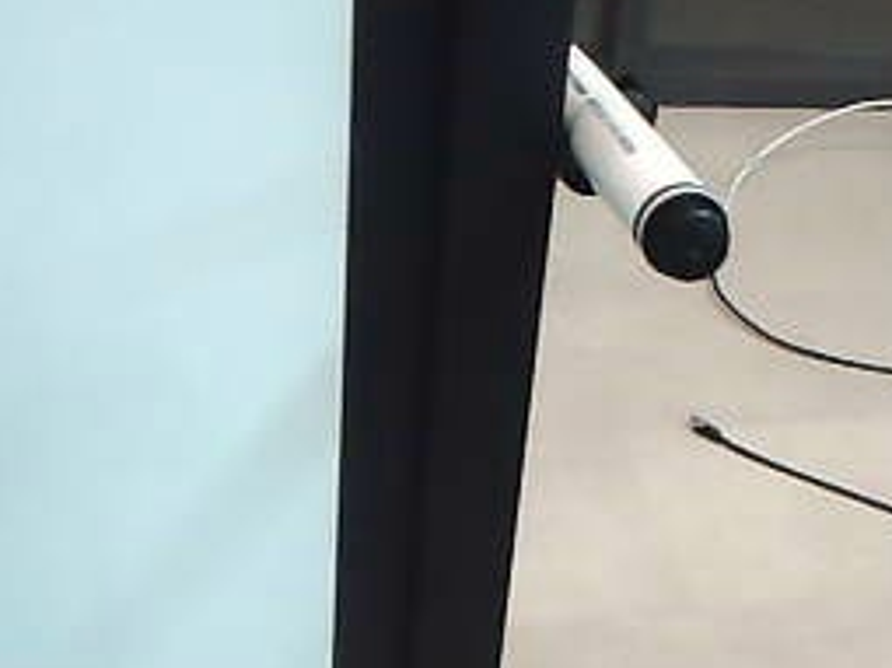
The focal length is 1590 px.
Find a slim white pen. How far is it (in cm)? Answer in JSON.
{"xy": [641, 176], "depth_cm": 26.5}
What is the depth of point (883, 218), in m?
2.32
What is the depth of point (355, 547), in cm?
34.3
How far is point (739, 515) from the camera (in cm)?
165.0
